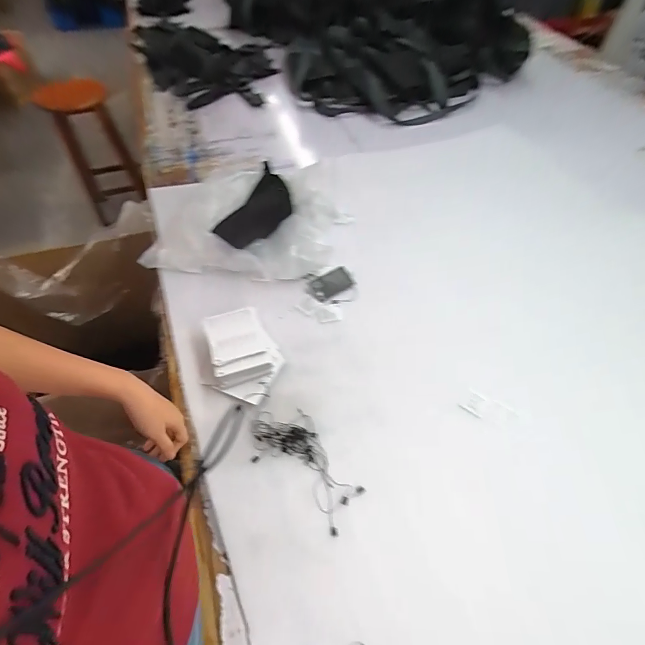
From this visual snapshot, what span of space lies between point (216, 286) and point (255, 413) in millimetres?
292

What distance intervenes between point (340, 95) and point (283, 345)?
3.316ft

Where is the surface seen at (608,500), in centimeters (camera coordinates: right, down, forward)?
(39.1, 24.3, 50.6)

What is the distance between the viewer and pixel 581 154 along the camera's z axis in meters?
1.253

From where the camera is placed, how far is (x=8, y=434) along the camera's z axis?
219mm

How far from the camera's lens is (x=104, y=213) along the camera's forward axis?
2.039 m

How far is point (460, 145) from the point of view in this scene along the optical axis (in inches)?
46.98

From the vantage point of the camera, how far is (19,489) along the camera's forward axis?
8.31 inches

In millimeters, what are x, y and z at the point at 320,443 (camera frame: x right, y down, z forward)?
(-3, 188, 574)

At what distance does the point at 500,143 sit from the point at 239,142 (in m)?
0.885

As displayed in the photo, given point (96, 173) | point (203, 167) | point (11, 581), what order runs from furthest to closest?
point (96, 173) > point (203, 167) > point (11, 581)

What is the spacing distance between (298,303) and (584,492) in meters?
0.543

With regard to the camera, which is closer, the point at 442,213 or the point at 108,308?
the point at 108,308

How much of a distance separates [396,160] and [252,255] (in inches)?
26.68

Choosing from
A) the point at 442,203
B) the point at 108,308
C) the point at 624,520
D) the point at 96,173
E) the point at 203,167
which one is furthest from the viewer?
the point at 96,173

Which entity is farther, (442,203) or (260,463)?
(442,203)

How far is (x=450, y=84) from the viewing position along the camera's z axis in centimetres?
140.2

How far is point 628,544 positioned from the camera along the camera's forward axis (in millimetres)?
483

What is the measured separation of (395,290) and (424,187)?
370mm

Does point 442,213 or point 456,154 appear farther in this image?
point 442,213

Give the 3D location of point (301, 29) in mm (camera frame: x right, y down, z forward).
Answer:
(-80, -1111, 1404)

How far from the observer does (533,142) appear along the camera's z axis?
127.5cm

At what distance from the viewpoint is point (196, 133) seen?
1113 mm
